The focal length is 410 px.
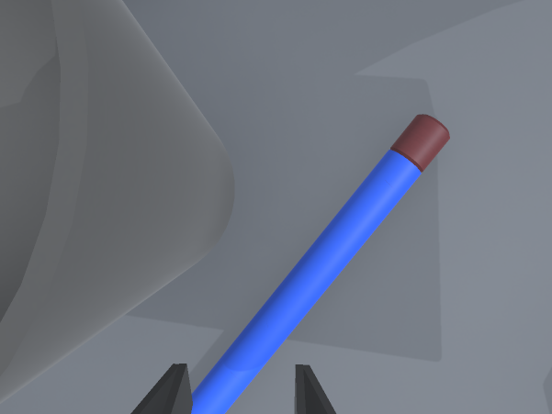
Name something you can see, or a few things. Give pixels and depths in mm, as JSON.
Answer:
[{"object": "marker", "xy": [317, 269], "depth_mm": 125}]

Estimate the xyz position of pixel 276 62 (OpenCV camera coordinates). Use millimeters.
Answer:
(0, -50, 143)

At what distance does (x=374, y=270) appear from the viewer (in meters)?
0.13

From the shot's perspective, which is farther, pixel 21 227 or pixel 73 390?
pixel 73 390

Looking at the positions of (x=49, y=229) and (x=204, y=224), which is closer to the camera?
(x=49, y=229)

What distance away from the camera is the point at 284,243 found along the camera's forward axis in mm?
140

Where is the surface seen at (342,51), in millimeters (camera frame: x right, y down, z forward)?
(22, -53, 139)

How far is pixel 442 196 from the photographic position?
13.2 centimetres

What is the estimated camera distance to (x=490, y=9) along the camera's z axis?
13.2cm

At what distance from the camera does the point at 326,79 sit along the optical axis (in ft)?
0.46

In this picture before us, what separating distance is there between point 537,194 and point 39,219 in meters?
0.16

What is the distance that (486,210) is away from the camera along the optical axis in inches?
5.10

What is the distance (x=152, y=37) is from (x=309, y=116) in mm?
65

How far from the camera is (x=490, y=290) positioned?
128mm

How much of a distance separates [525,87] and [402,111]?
38mm

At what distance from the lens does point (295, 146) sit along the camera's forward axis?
0.14 meters

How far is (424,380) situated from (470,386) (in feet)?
0.05

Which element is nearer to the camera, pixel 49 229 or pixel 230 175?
pixel 49 229
